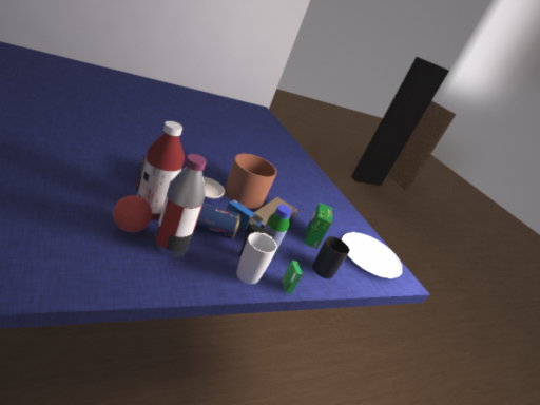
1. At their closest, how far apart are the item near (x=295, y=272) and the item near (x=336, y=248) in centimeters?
~8 cm
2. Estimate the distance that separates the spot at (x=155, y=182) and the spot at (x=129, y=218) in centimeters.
~8 cm
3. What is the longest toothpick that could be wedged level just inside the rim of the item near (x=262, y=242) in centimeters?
~5 cm
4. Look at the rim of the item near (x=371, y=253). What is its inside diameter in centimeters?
~15 cm
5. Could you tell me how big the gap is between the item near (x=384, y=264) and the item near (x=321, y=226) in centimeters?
~5 cm
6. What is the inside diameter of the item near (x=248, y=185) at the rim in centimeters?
~10 cm
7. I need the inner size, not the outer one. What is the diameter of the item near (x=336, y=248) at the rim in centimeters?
~5 cm
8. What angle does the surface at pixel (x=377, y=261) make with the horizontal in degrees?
~0 deg
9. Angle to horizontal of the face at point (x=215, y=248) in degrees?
~0 deg
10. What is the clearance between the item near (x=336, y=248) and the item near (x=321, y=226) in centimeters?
~4 cm
